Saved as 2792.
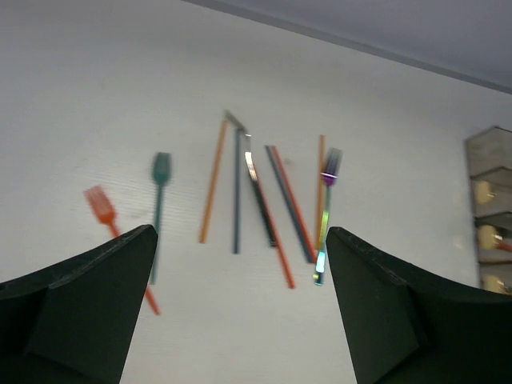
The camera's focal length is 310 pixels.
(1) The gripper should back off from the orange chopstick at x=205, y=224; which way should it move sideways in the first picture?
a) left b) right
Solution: b
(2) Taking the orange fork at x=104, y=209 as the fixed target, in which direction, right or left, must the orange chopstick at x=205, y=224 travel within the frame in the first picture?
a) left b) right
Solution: a
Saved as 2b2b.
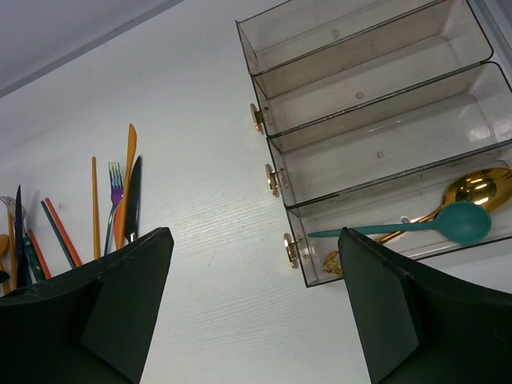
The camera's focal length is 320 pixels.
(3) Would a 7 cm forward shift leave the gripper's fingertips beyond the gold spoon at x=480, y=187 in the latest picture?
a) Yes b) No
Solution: b
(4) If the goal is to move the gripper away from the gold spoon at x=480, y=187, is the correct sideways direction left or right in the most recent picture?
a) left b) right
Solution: a
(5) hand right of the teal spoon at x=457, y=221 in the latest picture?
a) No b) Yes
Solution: a
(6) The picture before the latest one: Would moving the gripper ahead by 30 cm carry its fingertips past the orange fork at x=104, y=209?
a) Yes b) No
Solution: a
